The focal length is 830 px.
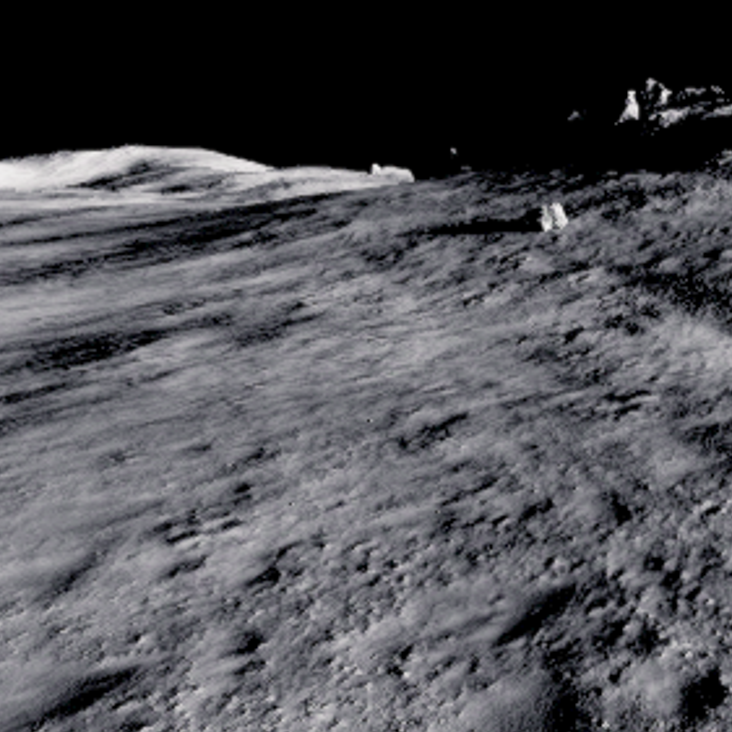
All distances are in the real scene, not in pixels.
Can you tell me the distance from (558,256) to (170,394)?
57.8 ft

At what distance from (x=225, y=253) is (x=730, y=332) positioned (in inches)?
1083

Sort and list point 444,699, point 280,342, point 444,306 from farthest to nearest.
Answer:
point 444,306 → point 280,342 → point 444,699

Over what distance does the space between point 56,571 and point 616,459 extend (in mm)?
7049

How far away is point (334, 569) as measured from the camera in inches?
362

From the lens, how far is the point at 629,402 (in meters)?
14.0

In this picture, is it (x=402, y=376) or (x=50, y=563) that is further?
(x=402, y=376)

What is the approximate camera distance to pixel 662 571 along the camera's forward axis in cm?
806

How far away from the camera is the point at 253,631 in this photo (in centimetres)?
804

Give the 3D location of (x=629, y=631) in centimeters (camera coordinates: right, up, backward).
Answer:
(240, -243, -711)

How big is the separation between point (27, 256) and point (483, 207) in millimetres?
24065

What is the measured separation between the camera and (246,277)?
34.0 metres

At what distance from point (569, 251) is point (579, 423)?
755 inches

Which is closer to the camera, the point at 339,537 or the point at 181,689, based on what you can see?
the point at 181,689

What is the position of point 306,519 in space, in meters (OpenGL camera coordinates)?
(-0.67, -1.94, -10.57)

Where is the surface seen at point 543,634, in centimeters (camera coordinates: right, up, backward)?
(163, -248, -732)

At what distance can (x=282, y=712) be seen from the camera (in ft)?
22.1

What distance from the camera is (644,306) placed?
2219 centimetres

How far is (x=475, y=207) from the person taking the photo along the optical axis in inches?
1820

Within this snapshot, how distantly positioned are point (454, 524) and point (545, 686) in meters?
3.50

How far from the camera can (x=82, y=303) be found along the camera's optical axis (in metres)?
30.8

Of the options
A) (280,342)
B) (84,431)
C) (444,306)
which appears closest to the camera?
(84,431)

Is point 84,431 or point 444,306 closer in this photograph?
point 84,431
